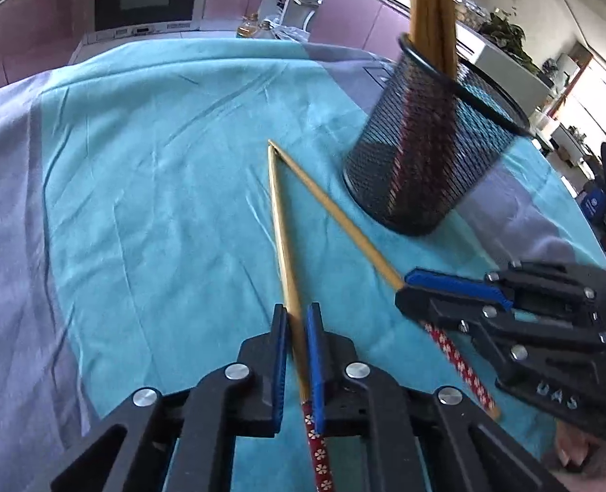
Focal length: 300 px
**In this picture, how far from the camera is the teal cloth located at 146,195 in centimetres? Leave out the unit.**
13.9

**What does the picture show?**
Two black robotic grippers are at a pair of wooden chopsticks with red patterned ends on a blue and purple cloth, beside a black mesh cup holding more sticks.

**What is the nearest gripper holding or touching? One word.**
chopstick

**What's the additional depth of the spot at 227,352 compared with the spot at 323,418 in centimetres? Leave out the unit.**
4.8

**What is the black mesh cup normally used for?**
holding utensils or pens

